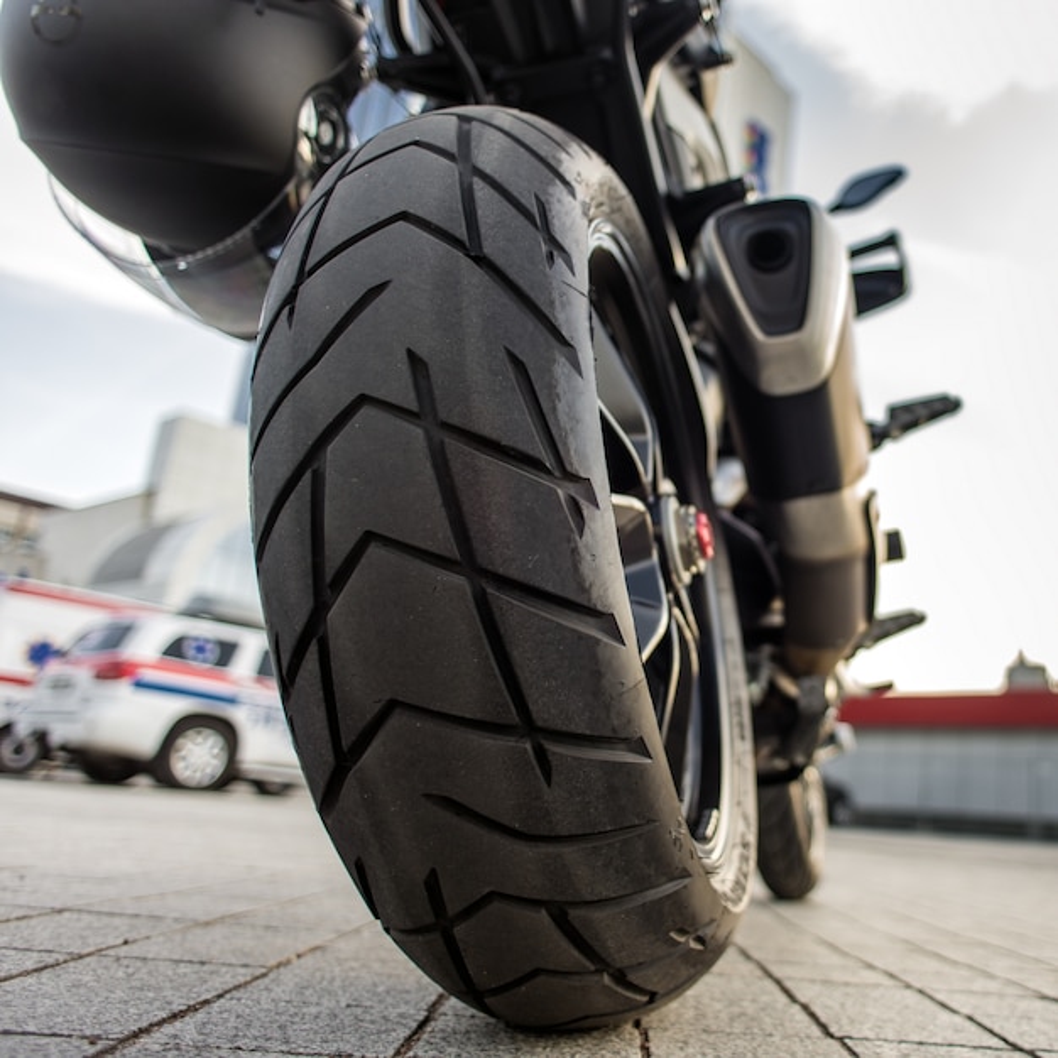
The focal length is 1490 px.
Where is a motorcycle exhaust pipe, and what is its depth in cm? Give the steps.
Location: (796, 413)
Edges: (763, 203), (830, 670)
Size in pixels = sqrt((830 - 763)^2 + (670 - 203)^2) = 472 px
Physical size ≈ 38.2 cm
Distance = focal length * physical size / size in pixels = 1490 * 38.2 / 472 = 120.6 cm
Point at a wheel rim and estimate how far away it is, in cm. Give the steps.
Location: (651, 567)
Edges: (600, 222), (717, 856)
Size in pixels = sqrt((717 - 600)^2 + (856 - 222)^2) = 645 px
Physical size ≈ 49.9 cm
Distance = focal length * physical size / size in pixels = 1490 * 49.9 / 645 = 115.3 cm
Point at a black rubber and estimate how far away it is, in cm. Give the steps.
Location: (475, 582)
Edges: (394, 129), (556, 1021)
Size in pixels = sqrt((556 - 394)^2 + (1021 - 129)^2) = 907 px
Physical size ≈ 52.8 cm
Distance = focal length * physical size / size in pixels = 1490 * 52.8 / 907 = 86.7 cm
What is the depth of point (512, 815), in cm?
84.9
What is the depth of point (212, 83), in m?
1.03
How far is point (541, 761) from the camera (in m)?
0.85
